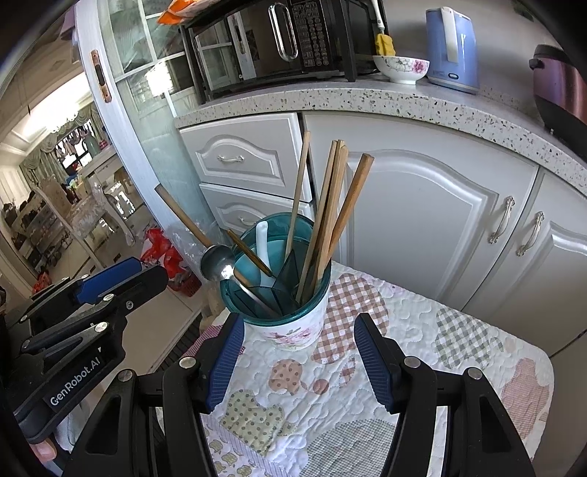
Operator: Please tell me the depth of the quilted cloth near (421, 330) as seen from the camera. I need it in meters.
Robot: I'd say 0.271 meters.
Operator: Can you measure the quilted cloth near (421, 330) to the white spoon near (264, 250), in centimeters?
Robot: It comes to 24.0 centimeters.
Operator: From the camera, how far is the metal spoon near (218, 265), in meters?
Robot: Approximately 0.217 meters.
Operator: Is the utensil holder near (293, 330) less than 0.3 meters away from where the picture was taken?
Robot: Yes
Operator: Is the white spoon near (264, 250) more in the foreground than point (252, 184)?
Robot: Yes
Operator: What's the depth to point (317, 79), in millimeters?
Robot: It's 417 millimeters away.
